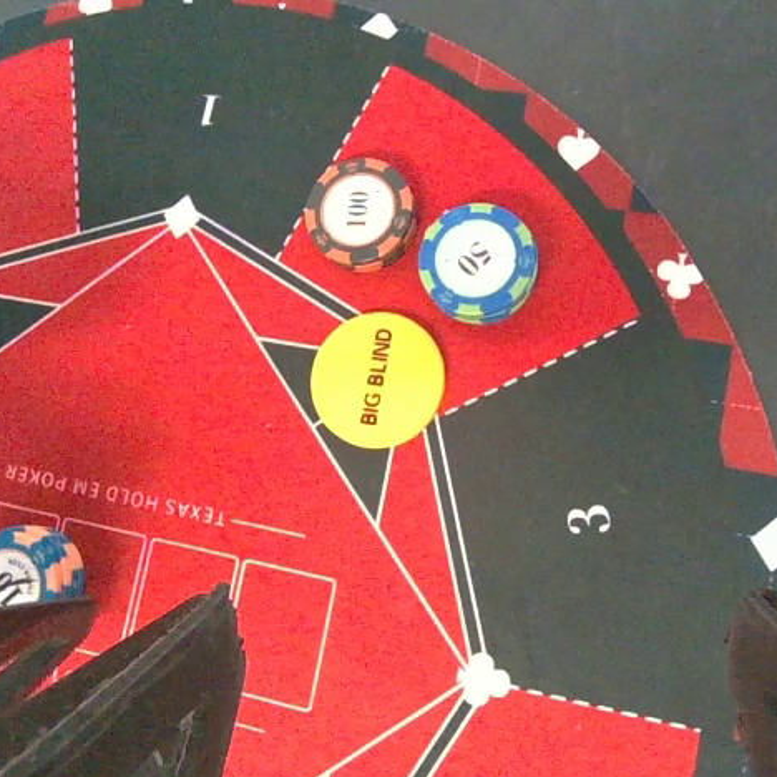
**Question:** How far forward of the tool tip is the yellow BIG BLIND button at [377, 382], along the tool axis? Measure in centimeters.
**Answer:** 13.8 cm

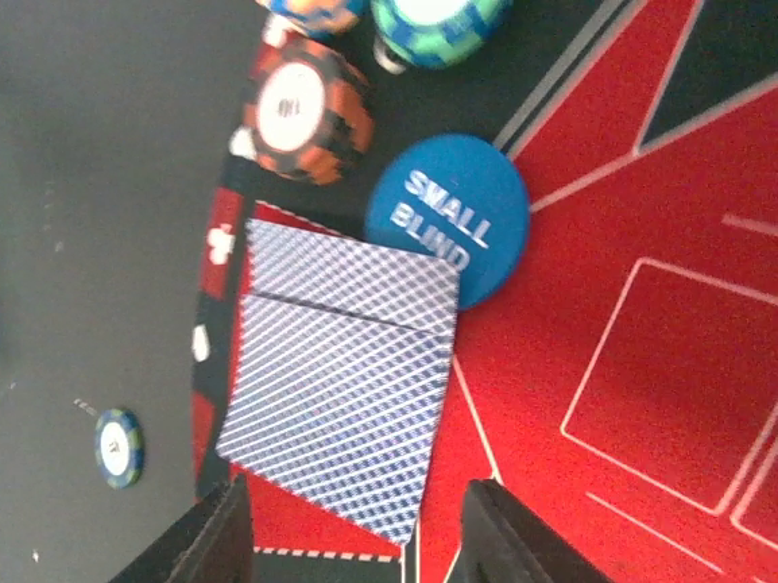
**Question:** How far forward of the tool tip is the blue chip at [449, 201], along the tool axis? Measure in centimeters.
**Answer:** 7.2 cm

